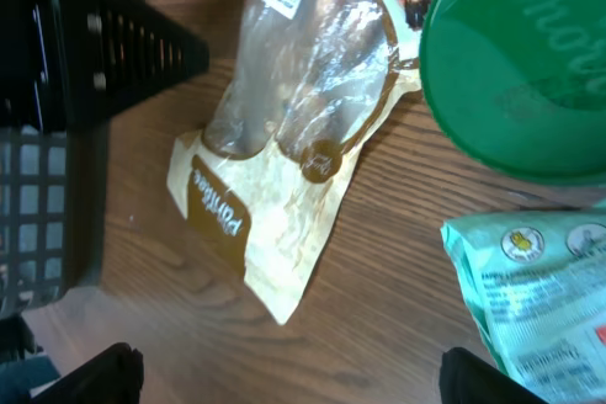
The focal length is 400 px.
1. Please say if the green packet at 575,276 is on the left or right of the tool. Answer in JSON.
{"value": "right"}
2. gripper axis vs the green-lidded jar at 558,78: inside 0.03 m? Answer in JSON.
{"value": false}
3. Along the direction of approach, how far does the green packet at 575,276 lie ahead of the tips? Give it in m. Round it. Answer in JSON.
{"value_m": 0.04}
